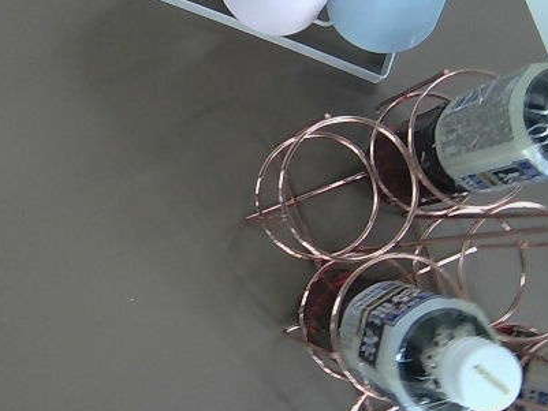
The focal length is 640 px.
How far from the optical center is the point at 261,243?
480 millimetres

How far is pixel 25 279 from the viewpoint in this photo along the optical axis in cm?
43.4

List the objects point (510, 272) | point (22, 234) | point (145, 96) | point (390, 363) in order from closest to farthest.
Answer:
point (390, 363)
point (22, 234)
point (145, 96)
point (510, 272)

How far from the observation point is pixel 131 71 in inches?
18.24

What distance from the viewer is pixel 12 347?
429 mm

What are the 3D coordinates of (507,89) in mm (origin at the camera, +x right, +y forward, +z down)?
(125, 353, -62)

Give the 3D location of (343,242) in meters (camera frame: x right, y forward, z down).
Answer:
(0.053, 0.497, 0.028)

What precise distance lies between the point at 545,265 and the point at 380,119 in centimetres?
18.6

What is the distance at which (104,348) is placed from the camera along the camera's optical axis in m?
0.445

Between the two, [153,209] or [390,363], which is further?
[153,209]

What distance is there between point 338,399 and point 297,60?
26.1 centimetres

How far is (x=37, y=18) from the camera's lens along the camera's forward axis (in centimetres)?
44.8

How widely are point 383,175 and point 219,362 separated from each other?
0.183 m

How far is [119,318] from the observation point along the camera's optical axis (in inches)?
17.67

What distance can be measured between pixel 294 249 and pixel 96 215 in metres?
0.150

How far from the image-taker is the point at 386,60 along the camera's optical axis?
51.3 centimetres

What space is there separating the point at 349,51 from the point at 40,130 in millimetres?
244

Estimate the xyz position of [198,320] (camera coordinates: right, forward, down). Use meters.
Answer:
(-0.055, 0.464, 0.084)

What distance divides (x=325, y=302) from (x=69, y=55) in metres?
0.255

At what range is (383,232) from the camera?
506mm

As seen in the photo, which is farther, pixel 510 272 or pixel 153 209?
pixel 510 272

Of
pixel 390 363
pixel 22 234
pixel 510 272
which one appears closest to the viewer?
pixel 390 363

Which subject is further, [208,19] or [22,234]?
[208,19]
